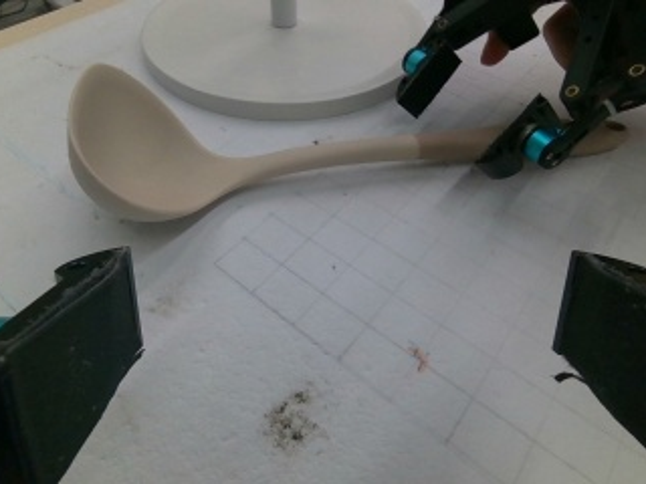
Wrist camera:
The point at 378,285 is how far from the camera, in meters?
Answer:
The depth is 0.195 m.
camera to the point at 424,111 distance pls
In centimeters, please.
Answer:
About 28.0 cm.
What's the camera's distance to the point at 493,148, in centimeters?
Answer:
Maybe 22.5 cm.
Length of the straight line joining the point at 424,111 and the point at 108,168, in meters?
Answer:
About 0.191 m, straight-line.
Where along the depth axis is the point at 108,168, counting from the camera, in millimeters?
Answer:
Close to 184 mm.
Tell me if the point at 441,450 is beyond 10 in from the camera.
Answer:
nope
